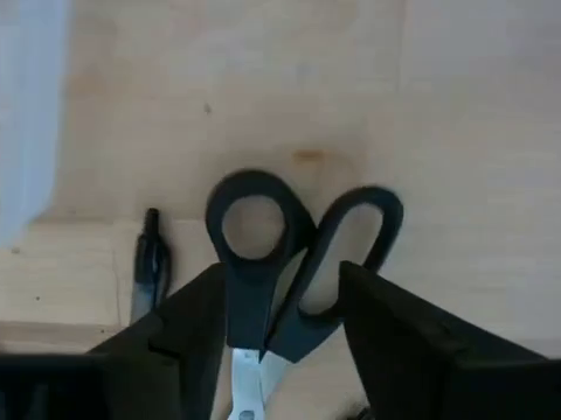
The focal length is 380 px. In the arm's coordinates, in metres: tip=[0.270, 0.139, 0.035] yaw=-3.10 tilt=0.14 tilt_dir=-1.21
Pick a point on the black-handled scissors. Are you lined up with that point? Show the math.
Black-handled scissors: at (251, 301)
Spot straight below the gripper: (279, 245)
Offset right in the image ≈ -0.010 m
Offset up in the image ≈ -0.021 m
Image right, in the arm's axes = (cos(yaw), sin(yaw)) = (cos(-3.10), sin(-3.10)) = (-0.999, -0.042)
Image up, in the arm's axes = (-sin(yaw), cos(yaw)) = (0.042, -0.999)
Move = offset right * image right + offset up * image up = -0.010 * (-0.999, -0.042) + (-0.021) * (0.042, -0.999) = (0.009, 0.021) m
Target = tip + move = (0.270, 0.139) + (0.009, 0.021) = (0.279, 0.160) m
Distance to move = sqrt(0.009^2 + 0.021^2) = 0.023 m
Lined up (within 0.02 m)? 0.023 >= 0.02, so no
